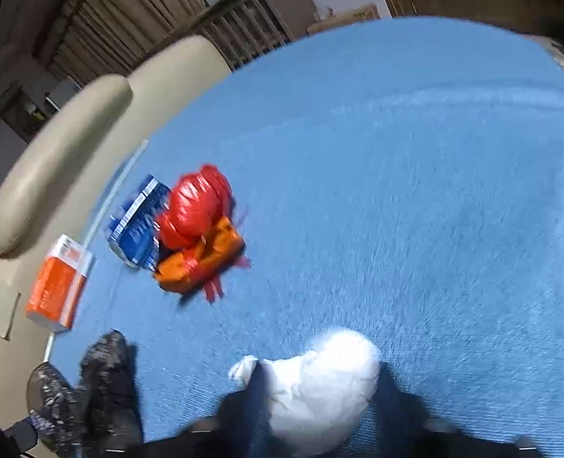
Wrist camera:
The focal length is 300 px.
Find the distance between the white crumpled wad located at <326, 404> and the camera. (in centimetres) Leave out the unit.
=> 9.4
Camera distance of point <535, 94>, in centimetres? Leave out the unit.
=> 17.3
How far does point <402, 345> lie from the point of view of this shot, in centimetres? Leave out the unit.
=> 12.1
From this vantage point, how far off is point <449, 70>, in centimetres? Leave out the unit.
=> 24.9
